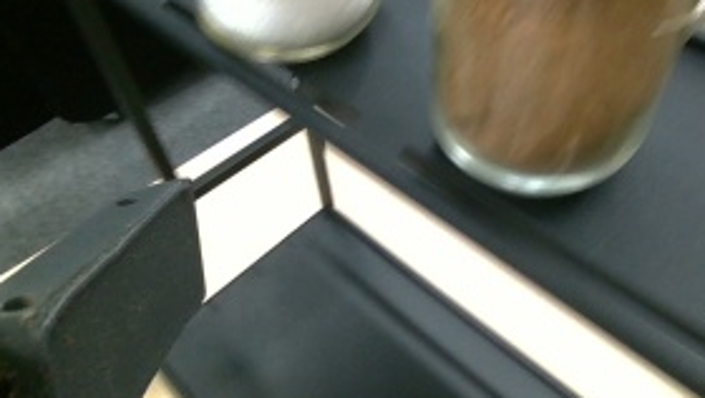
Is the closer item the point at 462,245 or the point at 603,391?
the point at 603,391

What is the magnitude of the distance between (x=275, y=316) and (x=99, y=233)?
0.40 m

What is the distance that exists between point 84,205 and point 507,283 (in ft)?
4.06

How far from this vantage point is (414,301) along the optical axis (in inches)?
18.10

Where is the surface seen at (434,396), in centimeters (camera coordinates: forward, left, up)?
(40.7, -6.1, -14.5)

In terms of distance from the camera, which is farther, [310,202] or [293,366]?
[310,202]

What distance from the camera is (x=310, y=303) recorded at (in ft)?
1.53

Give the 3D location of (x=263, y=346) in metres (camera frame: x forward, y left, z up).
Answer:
(0.444, 0.068, -0.114)

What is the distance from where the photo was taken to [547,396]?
399 millimetres

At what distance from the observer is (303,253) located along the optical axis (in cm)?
50.0

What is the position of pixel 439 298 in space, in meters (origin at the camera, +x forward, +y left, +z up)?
(0.458, -0.073, -0.082)

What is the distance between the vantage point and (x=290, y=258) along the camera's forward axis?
497 millimetres

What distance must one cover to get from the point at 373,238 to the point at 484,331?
0.427 feet

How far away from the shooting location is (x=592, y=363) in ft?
1.37

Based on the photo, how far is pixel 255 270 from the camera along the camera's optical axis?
490 mm

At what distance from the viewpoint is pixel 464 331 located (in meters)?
0.44

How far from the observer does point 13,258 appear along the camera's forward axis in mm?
1326

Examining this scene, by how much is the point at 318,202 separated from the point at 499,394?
24.3 centimetres

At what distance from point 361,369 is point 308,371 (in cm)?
4.0

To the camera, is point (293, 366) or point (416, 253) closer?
point (293, 366)

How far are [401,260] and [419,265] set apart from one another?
0.02 m
